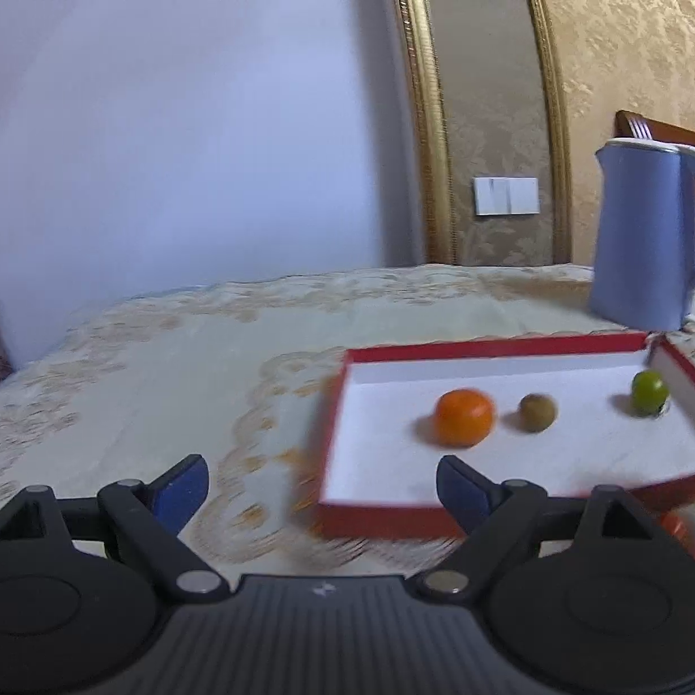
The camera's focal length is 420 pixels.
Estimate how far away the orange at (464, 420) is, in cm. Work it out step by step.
Physical size ≈ 4.1 cm
Edge pixels: (464, 388), (464, 446)
Size in pixels = 446 - 388 = 58 px
Distance from the camera = focal length · physical size / size in pixels = 420 · 4.1 / 58 = 29.7 cm
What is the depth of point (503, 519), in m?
0.078
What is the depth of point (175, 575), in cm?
6.1
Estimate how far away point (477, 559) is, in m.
0.065
